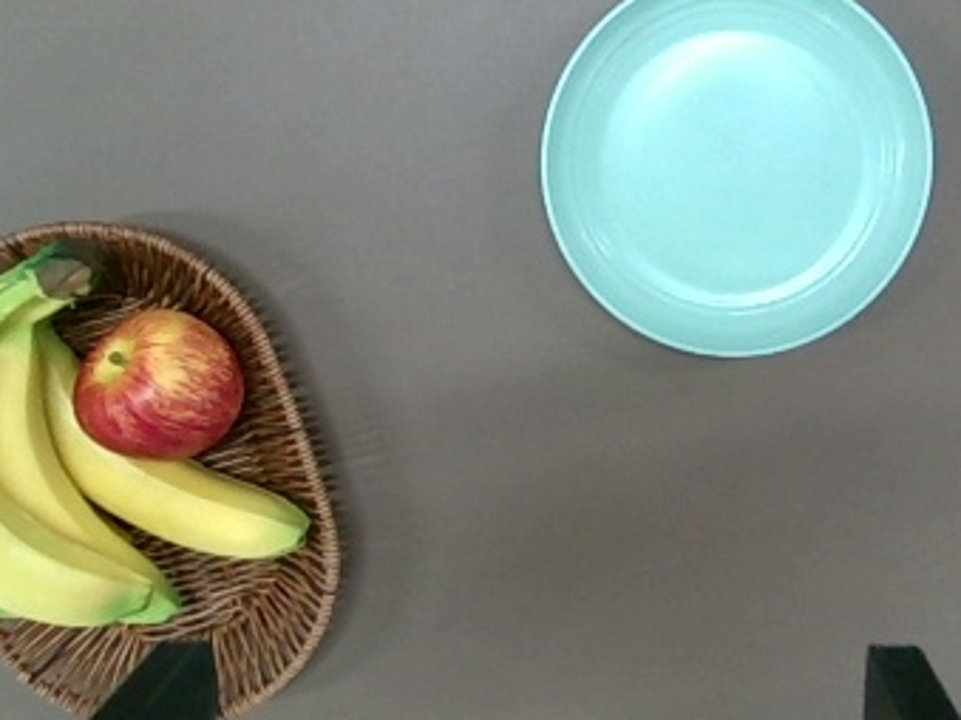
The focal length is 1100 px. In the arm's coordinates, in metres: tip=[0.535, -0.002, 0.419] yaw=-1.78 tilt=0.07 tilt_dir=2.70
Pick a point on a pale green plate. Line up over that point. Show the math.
Pale green plate: at (741, 157)
Going straight down, the gripper lands at: (605, 248)
Offset right in the picture ~ 0.071 m
Offset up in the picture ~ 0.045 m
Picture right, in the arm's axes = (cos(yaw), sin(yaw)) = (cos(-1.78), sin(-1.78)) = (-0.208, -0.978)
Picture up, in the arm's axes = (-sin(yaw), cos(yaw)) = (0.978, -0.208)
Move = offset right * picture right + offset up * picture up = 0.071 * (-0.208, -0.978) + 0.045 * (0.978, -0.208) = (0.029, -0.079) m
Target = tip + move = (0.535, -0.002) + (0.029, -0.079) = (0.564, -0.081) m
Length of the move = sqrt(0.029**2 + (-0.079)**2) = 0.084 m
Lined up already (within 0.02 m)? 0.084 >= 0.02, so no
